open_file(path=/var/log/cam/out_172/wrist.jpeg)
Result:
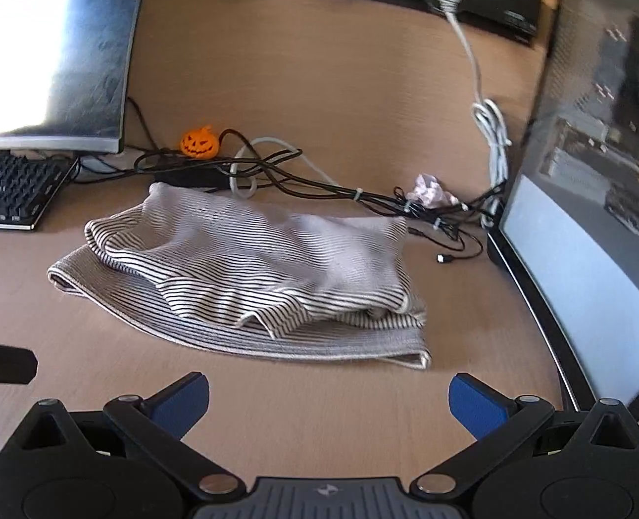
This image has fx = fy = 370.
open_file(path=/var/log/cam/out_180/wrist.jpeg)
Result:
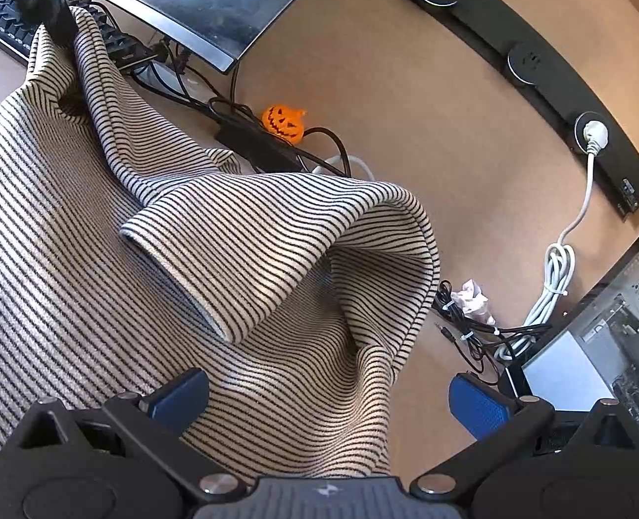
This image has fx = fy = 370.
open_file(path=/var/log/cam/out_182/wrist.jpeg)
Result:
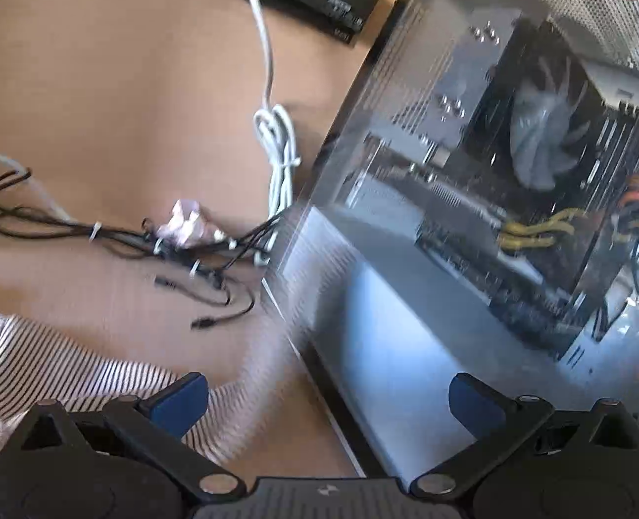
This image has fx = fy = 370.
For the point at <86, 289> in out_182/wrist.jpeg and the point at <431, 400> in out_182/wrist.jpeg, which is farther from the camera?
the point at <86, 289> in out_182/wrist.jpeg
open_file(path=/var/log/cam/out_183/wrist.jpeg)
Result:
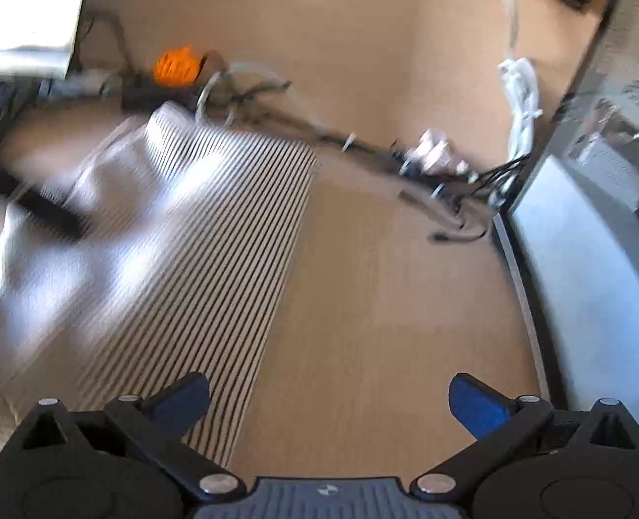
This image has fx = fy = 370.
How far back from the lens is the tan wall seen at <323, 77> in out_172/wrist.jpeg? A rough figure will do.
roughly 47 centimeters
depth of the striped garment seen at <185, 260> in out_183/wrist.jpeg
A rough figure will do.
roughly 20 centimeters
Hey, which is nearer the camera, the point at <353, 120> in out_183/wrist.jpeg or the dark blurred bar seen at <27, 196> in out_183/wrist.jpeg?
the dark blurred bar seen at <27, 196> in out_183/wrist.jpeg
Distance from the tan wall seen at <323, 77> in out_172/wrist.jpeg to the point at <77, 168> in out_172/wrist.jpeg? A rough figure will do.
roughly 40 centimeters
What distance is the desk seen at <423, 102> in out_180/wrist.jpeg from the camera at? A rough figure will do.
roughly 43 centimeters
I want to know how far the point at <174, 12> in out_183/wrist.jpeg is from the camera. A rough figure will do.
roughly 37 centimeters
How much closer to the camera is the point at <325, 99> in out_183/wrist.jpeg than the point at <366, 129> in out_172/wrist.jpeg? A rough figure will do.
8 centimeters
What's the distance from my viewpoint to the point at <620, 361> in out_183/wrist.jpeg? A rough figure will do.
roughly 16 centimeters
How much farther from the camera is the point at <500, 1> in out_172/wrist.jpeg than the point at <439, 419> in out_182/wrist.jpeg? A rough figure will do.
17 centimeters
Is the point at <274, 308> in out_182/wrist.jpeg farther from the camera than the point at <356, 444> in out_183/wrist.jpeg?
yes
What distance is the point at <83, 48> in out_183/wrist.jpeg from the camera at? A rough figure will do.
roughly 41 centimeters
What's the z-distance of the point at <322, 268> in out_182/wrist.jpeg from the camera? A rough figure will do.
roughly 33 centimeters
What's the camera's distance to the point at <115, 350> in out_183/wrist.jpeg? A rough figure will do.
roughly 15 centimeters
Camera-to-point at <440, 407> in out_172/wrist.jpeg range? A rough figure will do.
roughly 24 centimeters
